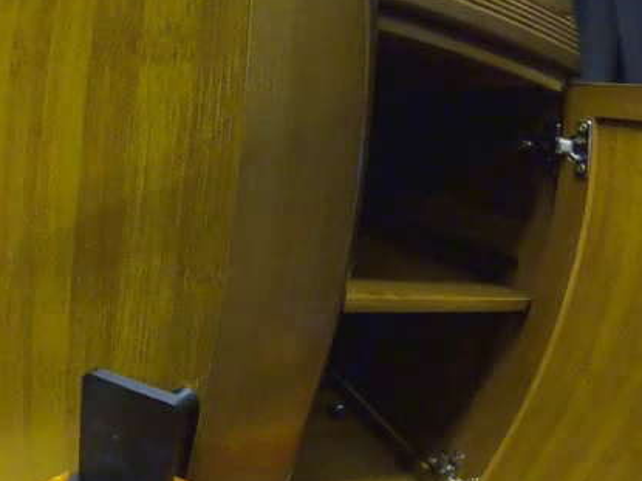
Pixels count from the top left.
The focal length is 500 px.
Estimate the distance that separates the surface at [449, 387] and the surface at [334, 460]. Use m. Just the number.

0.158

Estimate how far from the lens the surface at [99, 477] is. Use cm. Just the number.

11.5

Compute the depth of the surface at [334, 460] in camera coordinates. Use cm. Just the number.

52.3

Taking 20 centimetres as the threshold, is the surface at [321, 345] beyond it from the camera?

no

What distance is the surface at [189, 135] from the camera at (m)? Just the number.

0.128

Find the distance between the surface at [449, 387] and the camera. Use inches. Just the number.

19.9

